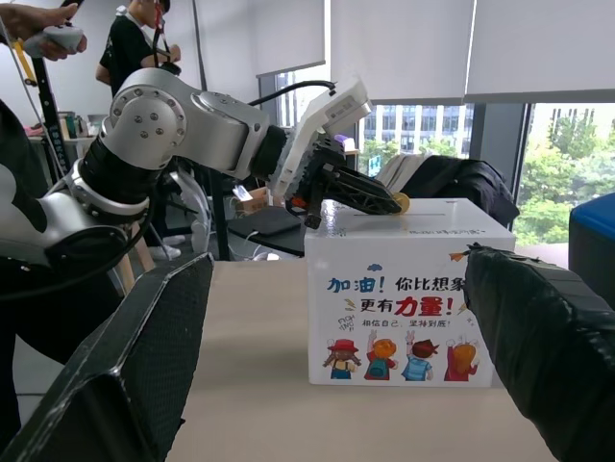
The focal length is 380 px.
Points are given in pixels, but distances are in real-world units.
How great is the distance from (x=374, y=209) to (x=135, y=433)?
29.2cm

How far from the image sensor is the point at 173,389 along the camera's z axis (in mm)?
72

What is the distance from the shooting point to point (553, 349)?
2.62 inches

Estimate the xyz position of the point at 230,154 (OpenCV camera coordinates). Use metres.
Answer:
(-0.060, -0.066, 0.321)

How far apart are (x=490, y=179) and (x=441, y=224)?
582 millimetres

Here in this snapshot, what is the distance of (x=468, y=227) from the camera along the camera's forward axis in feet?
0.96

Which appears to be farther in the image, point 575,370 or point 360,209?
point 360,209

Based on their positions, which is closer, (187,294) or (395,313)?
(187,294)

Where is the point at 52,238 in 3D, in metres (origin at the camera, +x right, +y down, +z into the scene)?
(-0.203, 0.004, 0.308)

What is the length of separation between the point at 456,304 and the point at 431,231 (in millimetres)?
59

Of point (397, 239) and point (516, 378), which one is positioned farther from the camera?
point (397, 239)

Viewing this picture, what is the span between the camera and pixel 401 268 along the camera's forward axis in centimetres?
29.0

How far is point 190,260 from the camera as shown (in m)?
0.09

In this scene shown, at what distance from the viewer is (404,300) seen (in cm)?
29.6

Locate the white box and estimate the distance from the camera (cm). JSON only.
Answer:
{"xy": [408, 298], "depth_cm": 29.5}

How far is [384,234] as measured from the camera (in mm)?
293

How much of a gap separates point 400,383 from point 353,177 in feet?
0.57

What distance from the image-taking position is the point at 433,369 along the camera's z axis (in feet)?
1.00
